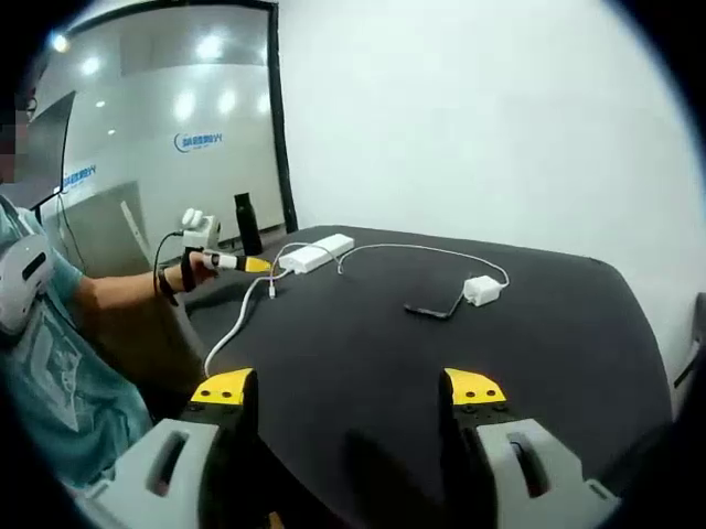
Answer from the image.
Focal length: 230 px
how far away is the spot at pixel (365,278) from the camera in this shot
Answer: Approximately 18.7 inches
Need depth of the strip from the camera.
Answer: Approximately 22.3 inches
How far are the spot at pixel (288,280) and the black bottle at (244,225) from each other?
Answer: Approximately 12.8 inches
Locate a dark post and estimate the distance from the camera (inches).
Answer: (276,121), 40.1 inches
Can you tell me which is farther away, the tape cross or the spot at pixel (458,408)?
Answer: I can't answer that: there isn't a tape cross in the photo.
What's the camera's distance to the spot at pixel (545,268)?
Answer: Approximately 15.3 inches
